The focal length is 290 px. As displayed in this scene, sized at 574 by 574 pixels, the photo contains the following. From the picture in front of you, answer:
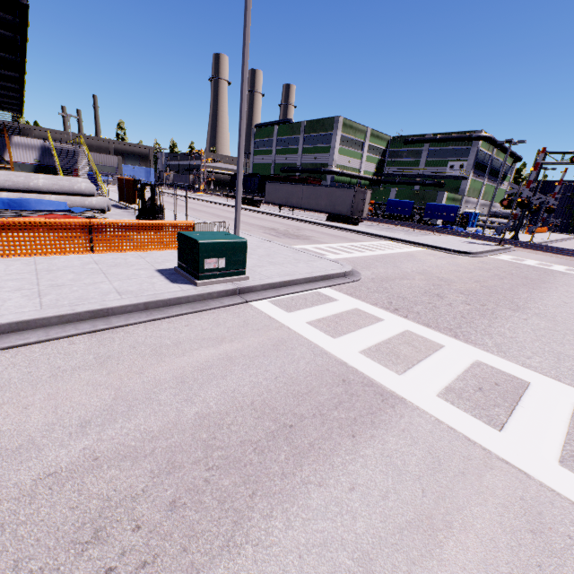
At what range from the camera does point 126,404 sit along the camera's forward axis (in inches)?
138

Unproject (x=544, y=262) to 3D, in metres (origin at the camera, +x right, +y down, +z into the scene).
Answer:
(17.35, -1.66, 19.31)

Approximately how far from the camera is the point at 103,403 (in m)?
3.47

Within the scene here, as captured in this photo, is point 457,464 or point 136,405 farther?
point 136,405

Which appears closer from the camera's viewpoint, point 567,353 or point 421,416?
point 421,416

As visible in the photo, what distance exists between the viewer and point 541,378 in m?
5.09

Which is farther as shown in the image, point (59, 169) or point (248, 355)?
point (59, 169)

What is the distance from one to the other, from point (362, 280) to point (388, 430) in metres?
7.00

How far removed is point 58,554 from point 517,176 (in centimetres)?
10409

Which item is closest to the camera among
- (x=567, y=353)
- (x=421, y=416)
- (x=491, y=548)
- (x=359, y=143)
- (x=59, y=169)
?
(x=491, y=548)

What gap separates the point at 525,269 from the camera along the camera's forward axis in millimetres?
15766

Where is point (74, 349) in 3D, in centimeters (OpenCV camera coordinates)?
(-329, 97, 445)

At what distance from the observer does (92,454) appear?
2830 millimetres

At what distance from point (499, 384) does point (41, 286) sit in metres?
8.83

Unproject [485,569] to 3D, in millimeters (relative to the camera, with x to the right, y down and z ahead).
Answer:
(1560, 2222, 2254)

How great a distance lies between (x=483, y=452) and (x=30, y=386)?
5.59 metres

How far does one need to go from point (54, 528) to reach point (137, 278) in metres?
5.56

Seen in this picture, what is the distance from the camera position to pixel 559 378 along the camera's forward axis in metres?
5.12

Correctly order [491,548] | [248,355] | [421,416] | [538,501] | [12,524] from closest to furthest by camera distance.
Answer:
[12,524], [491,548], [538,501], [421,416], [248,355]

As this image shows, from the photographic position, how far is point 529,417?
13.3 feet

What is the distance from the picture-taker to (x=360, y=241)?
19.4 metres

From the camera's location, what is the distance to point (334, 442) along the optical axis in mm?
3271

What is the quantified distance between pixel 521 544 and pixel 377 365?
265cm
